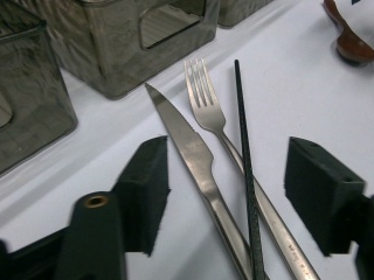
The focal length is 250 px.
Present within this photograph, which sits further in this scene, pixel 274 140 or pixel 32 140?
pixel 274 140

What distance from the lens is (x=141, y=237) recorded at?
0.242ft

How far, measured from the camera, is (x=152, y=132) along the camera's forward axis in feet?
0.645

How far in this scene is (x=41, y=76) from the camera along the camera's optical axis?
151mm

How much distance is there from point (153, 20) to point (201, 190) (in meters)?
0.230

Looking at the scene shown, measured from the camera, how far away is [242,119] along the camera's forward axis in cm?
20.4

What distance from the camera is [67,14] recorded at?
0.571ft

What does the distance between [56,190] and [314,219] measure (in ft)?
0.488

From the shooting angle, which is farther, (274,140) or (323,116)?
(323,116)

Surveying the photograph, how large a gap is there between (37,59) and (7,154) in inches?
2.47

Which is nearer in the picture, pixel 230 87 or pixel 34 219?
pixel 34 219

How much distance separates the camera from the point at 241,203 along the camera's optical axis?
161 mm

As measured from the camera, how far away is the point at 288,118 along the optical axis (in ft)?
0.699

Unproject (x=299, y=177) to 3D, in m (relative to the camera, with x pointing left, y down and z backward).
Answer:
(-0.040, 0.013, -0.087)

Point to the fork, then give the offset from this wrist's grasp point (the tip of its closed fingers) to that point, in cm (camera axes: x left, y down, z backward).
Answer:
(211, 116), offset (-0.2, -2.7, -9.4)

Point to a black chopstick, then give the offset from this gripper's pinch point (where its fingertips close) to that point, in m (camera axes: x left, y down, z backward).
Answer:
(245,147), offset (-0.026, -0.002, -0.072)

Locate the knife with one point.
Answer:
(192, 153)

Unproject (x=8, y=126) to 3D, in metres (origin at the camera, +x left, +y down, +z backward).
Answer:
(0.102, -0.008, -0.152)

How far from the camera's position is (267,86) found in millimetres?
238

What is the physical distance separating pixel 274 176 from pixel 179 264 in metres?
0.086
